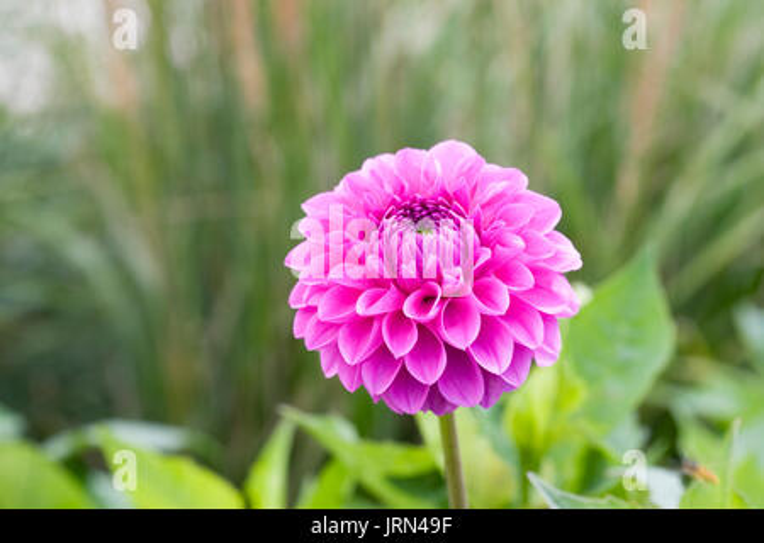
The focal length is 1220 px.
Q: Does the pink petal at column 552, row 294 surpass 0.031 metres in width?
A: No.
Q: With the gripper opened to 0.1 metres, will the broad green leaf at column 620, row 343 fit between the fingers?
A: Yes.
Q: Jaw opening for the layered petal rosette in metres?
A: Approximately 0.095 metres.
